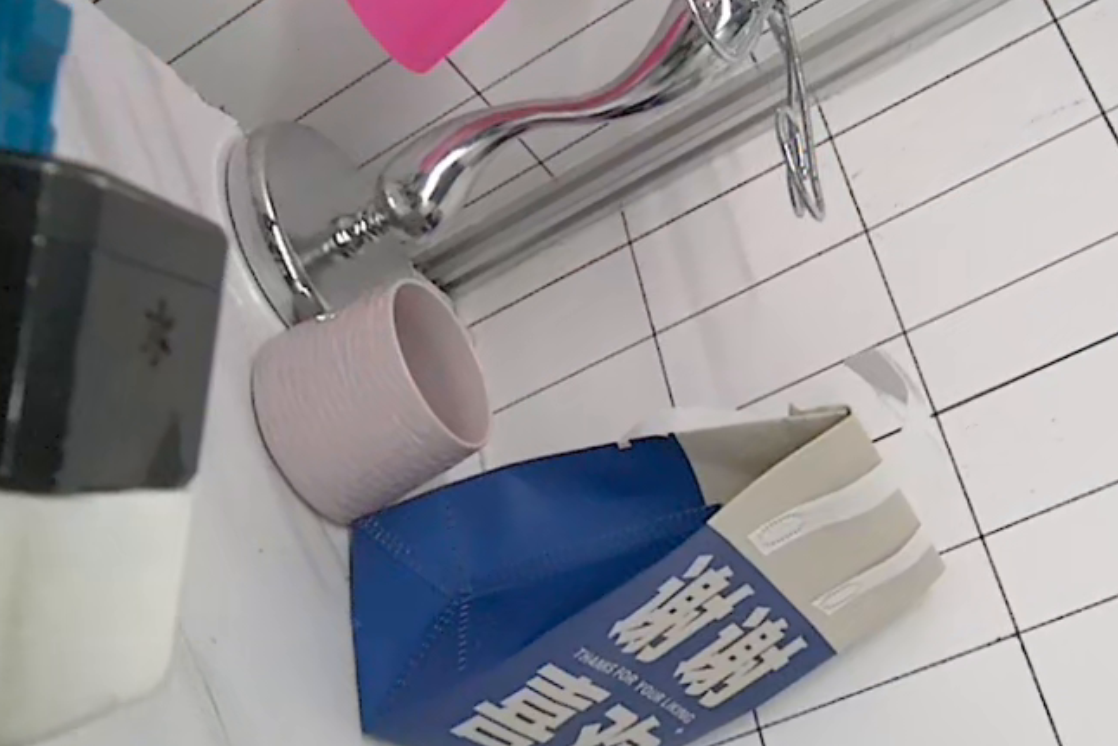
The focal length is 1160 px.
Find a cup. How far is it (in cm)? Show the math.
Position in the image: (366, 381)
Edges: (266, 449), (474, 354)
Size in the image = sqrt((474 - 266)**2 + (449 - 354)**2) = 229 px
Actual size ~ 12.0 cm
Distance from the camera = focal length * actual size / size in the image = 1160 * 12.0 / 229 = 60.8 cm
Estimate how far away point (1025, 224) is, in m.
0.735
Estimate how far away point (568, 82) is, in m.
0.794
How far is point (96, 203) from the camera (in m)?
0.092
